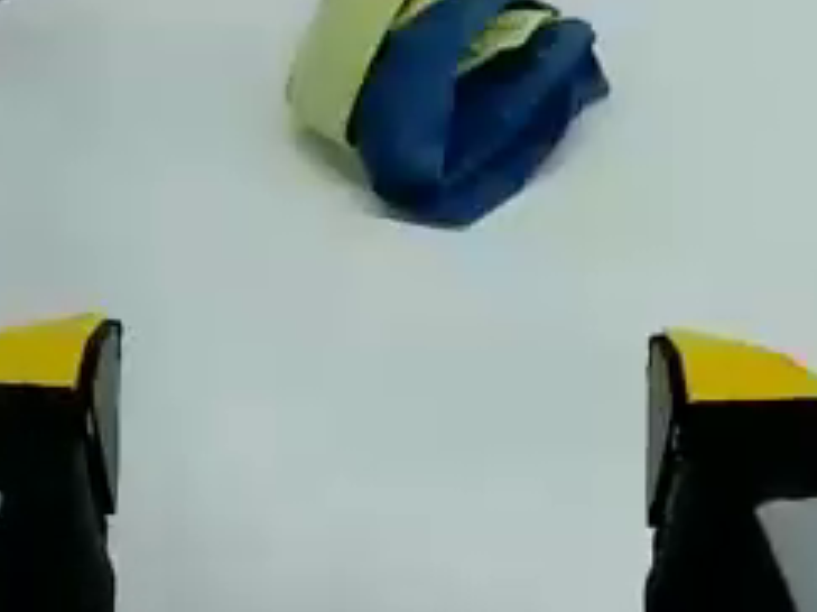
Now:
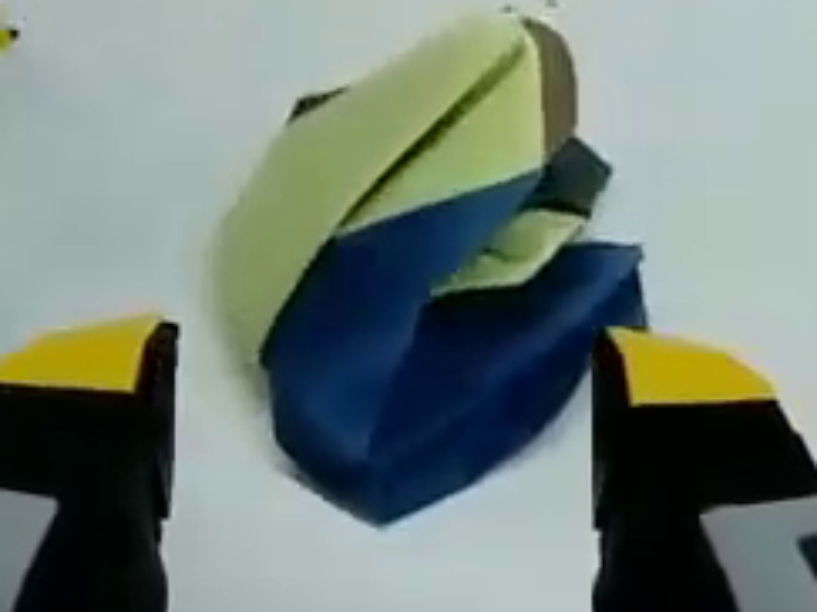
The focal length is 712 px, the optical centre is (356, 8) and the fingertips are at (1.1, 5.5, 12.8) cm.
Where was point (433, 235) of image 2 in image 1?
[456, 19]
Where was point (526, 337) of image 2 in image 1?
[532, 79]
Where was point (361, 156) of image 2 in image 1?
out of view
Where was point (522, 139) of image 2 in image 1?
out of view
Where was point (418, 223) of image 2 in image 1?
[446, 9]
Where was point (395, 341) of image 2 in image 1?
[443, 100]
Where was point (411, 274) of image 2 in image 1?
[442, 56]
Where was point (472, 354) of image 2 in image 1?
[497, 99]
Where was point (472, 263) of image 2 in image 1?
[483, 36]
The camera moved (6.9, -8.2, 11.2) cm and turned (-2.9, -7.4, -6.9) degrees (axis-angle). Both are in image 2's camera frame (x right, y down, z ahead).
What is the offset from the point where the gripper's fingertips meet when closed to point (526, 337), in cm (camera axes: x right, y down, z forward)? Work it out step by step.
Match in image 1: (532, 79)
Lens distortion: too large to triangulate
Estimated depth ≈ 22.5 cm
Right of the camera ≈ 5.9 cm
Down from the camera ≈ 11.5 cm
From the fingertips = (right, down, depth) - fingertips = (5.9, 11.5, 22.5) - (1.1, 5.5, 12.8) = (4.8, 6.0, 9.7) cm
Between the fingers? no
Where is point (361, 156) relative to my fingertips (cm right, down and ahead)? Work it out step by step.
Match in image 1: out of view, so can't triangulate
Estimated depth ≈ 25.6 cm
Right of the camera = (x - centre x) × depth / focal length = (361 - 356) × 25.6 / 712 = 0.2 cm
Down from the camera = (y - centre y) × depth / focal length = (156 - 8) × 25.6 / 712 = 5.3 cm
From the fingertips = (right, down, depth) - fingertips = (0.2, 5.3, 25.6) - (1.1, 5.5, 12.8) = (-0.9, -0.2, 12.8) cm
Between the fingers? no
